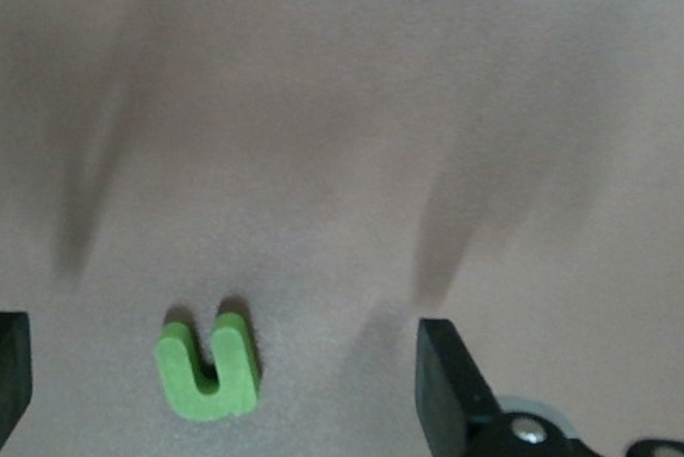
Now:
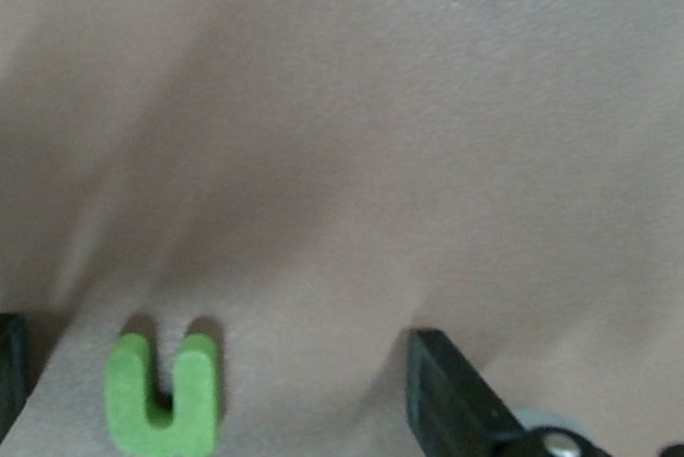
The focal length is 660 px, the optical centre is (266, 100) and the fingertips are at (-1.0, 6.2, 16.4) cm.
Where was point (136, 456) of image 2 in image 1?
[196, 419]
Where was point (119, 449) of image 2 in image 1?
[182, 417]
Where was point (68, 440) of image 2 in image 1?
[140, 417]
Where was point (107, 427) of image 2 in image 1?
[168, 400]
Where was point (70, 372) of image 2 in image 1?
[129, 362]
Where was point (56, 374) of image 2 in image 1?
[118, 364]
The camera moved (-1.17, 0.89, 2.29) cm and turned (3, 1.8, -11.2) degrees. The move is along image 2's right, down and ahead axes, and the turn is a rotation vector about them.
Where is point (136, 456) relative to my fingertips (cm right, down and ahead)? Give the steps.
Same point in image 1: (196, 419)
Lens distortion: small
With the camera's turn undone = (196, 419) rotated by (-3, -1.8, 11.2) degrees = (107, 442)
Disparity in x = 107 - 136 = -29 px
Pixels from centre = 107 - 266 = -159 px
Depth = (focal length × move right - pixels from centre × move ahead) / disparity = (660 × (-1.17) - (-159) × 2.29) / (-29) = (-772.2 - (-364.11)) / (-29) = -408.09 / (-29) = 14.1 cm
Right of the camera = (x - centre x) × depth / focal length = (136 - 266) × 14.1 / 660 = -2.8 cm
Down from the camera = (y - centre y) × depth / focal length = (456 - 100) × 14.1 / 660 = 7.6 cm
From the fingertips = (right, down, depth) - fingertips = (-2.8, 7.6, 14.1) - (-1.0, 6.2, 16.4) = (-1.8, 1.4, -2.3) cm
Between the fingers? maybe
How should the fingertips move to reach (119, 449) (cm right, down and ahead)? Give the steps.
Same point in image 1: (182, 417)
Lens distortion: small
With the camera's turn undone = (182, 417) rotated by (-3, -1.8, 11.2) degrees = (93, 437)
Disparity in x = 93 - 119 = -26 px
Pixels from centre = 93 - 266 = -173 px
Depth = (focal length × move right - pixels from centre × move ahead) / disparity = (660 × (-1.17) - (-173) × 2.29) / (-26) = (-772.2 - (-396.17)) / (-26) = -376.03 / (-26) = 14.5 cm
Right of the camera = (x - centre x) × depth / focal length = (119 - 266) × 14.5 / 660 = -3.2 cm
Down from the camera = (y - centre y) × depth / focal length = (449 - 100) × 14.5 / 660 = 7.7 cm
From the fingertips = (right, down, depth) - fingertips = (-3.2, 7.7, 14.5) - (-1.0, 6.2, 16.4) = (-2.2, 1.5, -1.9) cm
Between the fingers? maybe
